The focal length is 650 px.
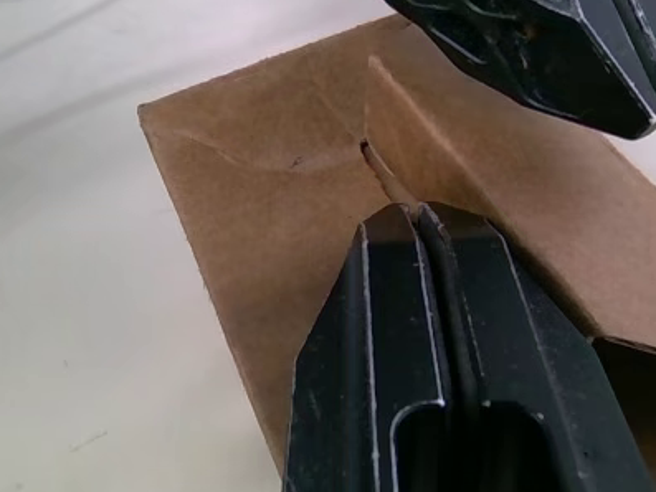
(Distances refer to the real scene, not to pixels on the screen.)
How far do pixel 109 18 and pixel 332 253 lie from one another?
6.48 inches

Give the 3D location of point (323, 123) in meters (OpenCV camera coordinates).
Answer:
(-0.001, -0.023, 0.118)

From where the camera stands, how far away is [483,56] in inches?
3.40

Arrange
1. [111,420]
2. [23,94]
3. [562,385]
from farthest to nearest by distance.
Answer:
[23,94] → [111,420] → [562,385]

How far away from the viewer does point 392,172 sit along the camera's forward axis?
0.112 m

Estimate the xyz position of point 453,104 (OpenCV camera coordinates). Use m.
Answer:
(0.021, -0.024, 0.107)

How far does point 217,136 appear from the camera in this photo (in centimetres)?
11.6

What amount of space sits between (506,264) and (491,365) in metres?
0.019

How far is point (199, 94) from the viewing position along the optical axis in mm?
121

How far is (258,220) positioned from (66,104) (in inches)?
4.98

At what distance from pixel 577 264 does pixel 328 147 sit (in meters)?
0.050

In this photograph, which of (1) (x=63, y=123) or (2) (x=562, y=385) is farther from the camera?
(1) (x=63, y=123)

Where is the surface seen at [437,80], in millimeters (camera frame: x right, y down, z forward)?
(19, -29, 112)

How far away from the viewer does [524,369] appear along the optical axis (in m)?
0.062

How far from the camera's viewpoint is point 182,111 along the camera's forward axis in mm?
118

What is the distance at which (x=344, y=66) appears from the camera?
0.123 metres

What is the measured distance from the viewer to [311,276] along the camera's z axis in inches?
4.05

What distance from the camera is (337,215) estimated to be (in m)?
0.109

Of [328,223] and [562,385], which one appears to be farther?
[328,223]

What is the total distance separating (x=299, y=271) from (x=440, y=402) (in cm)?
4.8

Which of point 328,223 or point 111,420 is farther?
point 111,420

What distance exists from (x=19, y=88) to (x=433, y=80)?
0.157m

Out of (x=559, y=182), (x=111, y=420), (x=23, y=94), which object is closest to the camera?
(x=559, y=182)
